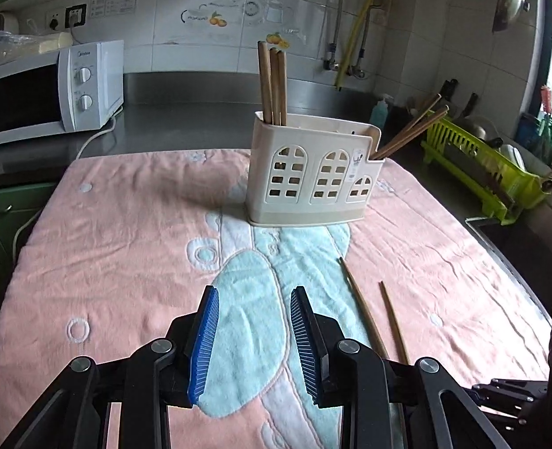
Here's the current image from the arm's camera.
**Question:** So is the surface at (293, 429) further from the camera than 40 centimeters, would you say? Reply YES or NO.
**Answer:** NO

**Question:** Which has more distance from the camera: the surface at (333, 188) or the surface at (141, 123)?
**Answer:** the surface at (141, 123)

**Question:** Work out how far the surface at (430, 322) is from the camera's viewpoint.
**Answer:** around 28.8 centimeters

**Question:** Measure the surface at (56, 265) to the surface at (293, 429), straight line.
**Answer:** around 30.6 centimeters

**Question:** Let me know the depth of the surface at (56, 265).
**Answer:** around 24.4 centimeters

**Question:** How much distance separates the camera from the surface at (298, 174)?
**Answer:** around 34.1 centimeters

**Question:** Need depth of the surface at (280, 173) from the camera.
**Answer:** around 33.5 centimeters

